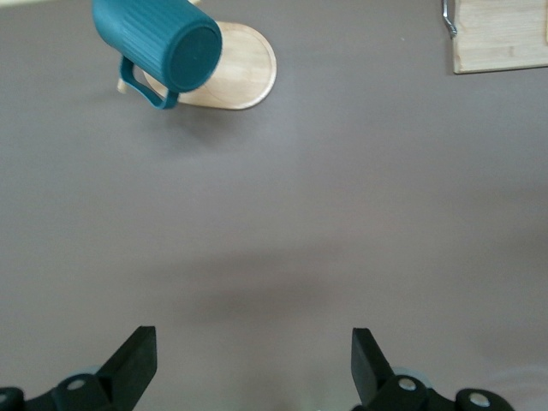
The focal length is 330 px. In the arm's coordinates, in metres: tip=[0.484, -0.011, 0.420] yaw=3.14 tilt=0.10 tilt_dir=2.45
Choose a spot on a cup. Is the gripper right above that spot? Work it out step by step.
Cup: at (166, 38)
Where the gripper would land: (252, 209)
Error right in the image: about -0.076 m
Error up in the image: about 0.201 m
Image right, in the arm's axes = (cos(yaw), sin(yaw)) = (cos(3.14), sin(3.14)) = (-1.000, 0.002)
Image up, in the arm's axes = (-sin(yaw), cos(yaw)) = (-0.002, -1.000)
Move = error right * image right + error up * image up = -0.076 * (-1.000, 0.002) + 0.201 * (-0.002, -1.000) = (0.076, -0.201) m
Goal = tip + move = (0.484, -0.011) + (0.076, -0.201) = (0.560, -0.212) m
Distance to move = sqrt(0.076^2 + (-0.201)^2) = 0.215 m
Lined up (within 0.02 m)? 0.215 >= 0.02, so no
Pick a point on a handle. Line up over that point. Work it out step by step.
Handle: at (126, 70)
Where the gripper would land: (252, 209)
Error right in the image: about -0.147 m
Error up in the image: about 0.196 m
Image right, in the arm's axes = (cos(yaw), sin(yaw)) = (cos(3.14), sin(3.14)) = (-1.000, 0.002)
Image up, in the arm's axes = (-sin(yaw), cos(yaw)) = (-0.002, -1.000)
Move = error right * image right + error up * image up = -0.147 * (-1.000, 0.002) + 0.196 * (-0.002, -1.000) = (0.147, -0.196) m
Goal = tip + move = (0.484, -0.011) + (0.147, -0.196) = (0.631, -0.207) m
Distance to move = sqrt(0.147^2 + (-0.196)^2) = 0.245 m
Lined up already (within 0.02 m)? 0.245 >= 0.02, so no
